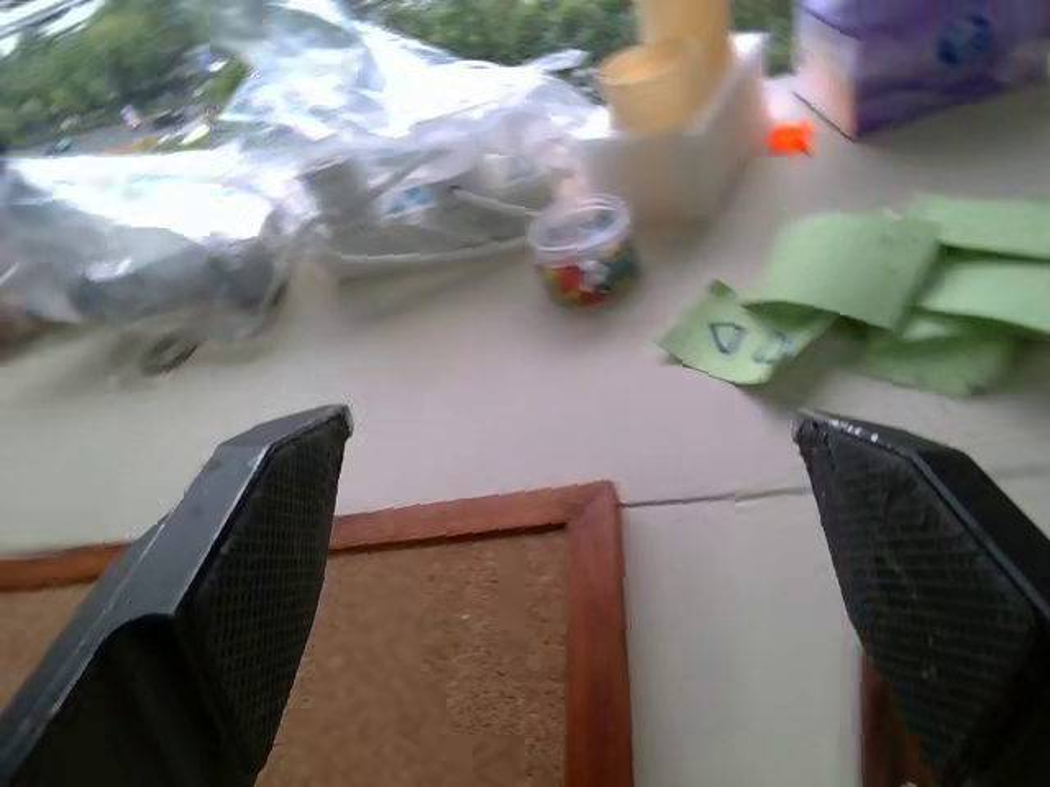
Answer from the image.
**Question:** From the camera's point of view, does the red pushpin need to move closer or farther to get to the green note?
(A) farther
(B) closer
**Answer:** B

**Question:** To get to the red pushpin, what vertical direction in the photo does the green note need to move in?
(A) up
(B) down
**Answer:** A

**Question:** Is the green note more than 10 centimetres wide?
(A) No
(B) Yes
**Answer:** A

